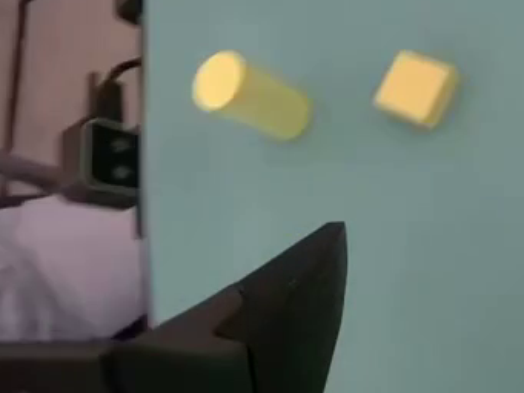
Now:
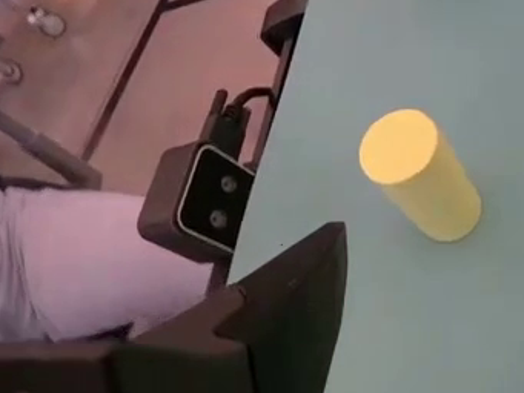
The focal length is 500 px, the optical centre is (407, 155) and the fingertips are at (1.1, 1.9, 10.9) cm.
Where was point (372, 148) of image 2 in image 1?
[202, 83]
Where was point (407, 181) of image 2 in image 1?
[233, 101]
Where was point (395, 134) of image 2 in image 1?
[218, 69]
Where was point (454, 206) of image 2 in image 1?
[288, 111]
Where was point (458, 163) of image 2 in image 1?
[274, 78]
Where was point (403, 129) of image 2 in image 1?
[221, 65]
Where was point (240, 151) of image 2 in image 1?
[123, 118]
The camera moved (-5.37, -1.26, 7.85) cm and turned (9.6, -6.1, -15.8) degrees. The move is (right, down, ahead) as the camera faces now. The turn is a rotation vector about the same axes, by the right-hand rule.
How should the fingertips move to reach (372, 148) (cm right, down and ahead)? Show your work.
In image 1: (202, 83)
Lens distortion: small
Without the rotation = (202, 83) rotated by (-9.6, 6.1, 15.8) degrees = (279, 124)
Shift in x = 279 − 372 = -93 px
Pixels from centre = 279 − 407 = -128 px
Depth = (focal length × move right − pixels from centre × move ahead) ÷ shift = (500 × (-5.37) − (-128) × 7.85) ÷ (-93) = (-2685 − (-1004.8)) ÷ (-93) = -1680.2 ÷ (-93) = 18.1 cm
Right of the camera = (x − centre x) × depth ÷ focal length = (372 − 407) × 18.1 ÷ 500 = -1.3 cm
Down from the camera = (y − centre y) × depth ÷ focal length = (148 − 155) × 18.1 ÷ 500 = -0.3 cm
Offset = (right, down, depth) − fingertips = (-1.3, -0.3, 18.1) − (1.1, 1.9, 10.9) = (-2.4, -2.2, 7.2) cm
Is that point where the fingertips would close? no
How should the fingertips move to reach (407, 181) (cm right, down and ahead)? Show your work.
In image 1: (233, 101)
Lens distortion: small
Without the rotation = (233, 101) rotated by (-9.6, 6.1, 15.8) degrees = (301, 148)
Shift in x = 301 − 407 = -106 px
Pixels from centre = 301 − 407 = -106 px
Depth = (focal length × move right − pixels from centre × move ahead) ÷ shift = (500 × (-5.37) − (-106) × 7.85) ÷ (-106) = (-2685 − (-832.1)) ÷ (-106) = -1852.9 ÷ (-106) = 17.5 cm
Right of the camera = (x − centre x) × depth ÷ focal length = (407 − 407) × 17.5 ÷ 500 = 0.0 cm
Down from the camera = (y − centre y) × depth ÷ focal length = (181 − 155) × 17.5 ÷ 500 = 0.9 cm
Offset = (right, down, depth) − fingertips = (0.0, 0.9, 17.5) − (1.1, 1.9, 10.9) = (-1.1, -1.0, 6.6) cm
Is that point where the fingertips would close? no
